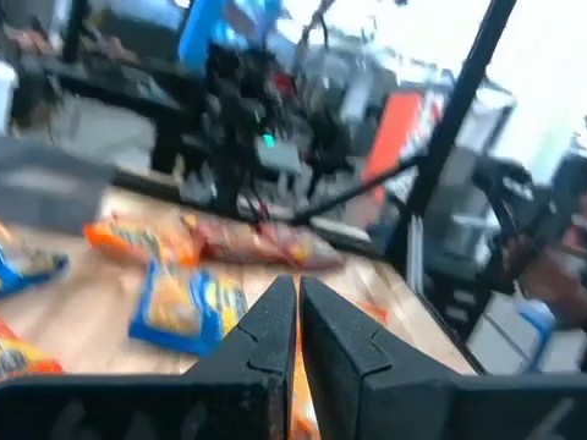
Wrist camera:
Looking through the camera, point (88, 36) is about 112.6 cm away.
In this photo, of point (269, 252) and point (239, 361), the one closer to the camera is point (239, 361).
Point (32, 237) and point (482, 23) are 77.1 cm apart.
